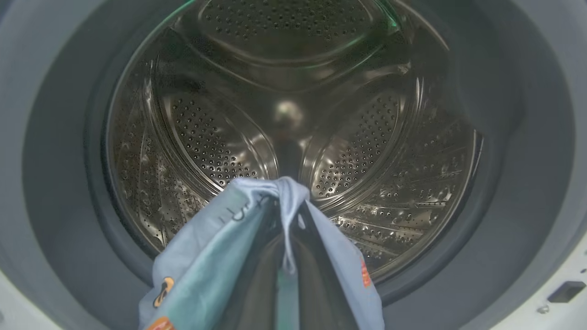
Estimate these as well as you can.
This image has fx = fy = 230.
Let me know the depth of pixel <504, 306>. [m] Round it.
0.15 metres

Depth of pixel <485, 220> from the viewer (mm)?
178 millimetres

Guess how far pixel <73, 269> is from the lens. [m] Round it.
0.13 metres

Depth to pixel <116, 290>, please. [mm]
158 millimetres

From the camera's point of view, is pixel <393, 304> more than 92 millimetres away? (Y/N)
Y

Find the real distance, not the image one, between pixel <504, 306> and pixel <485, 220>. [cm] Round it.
6 centimetres

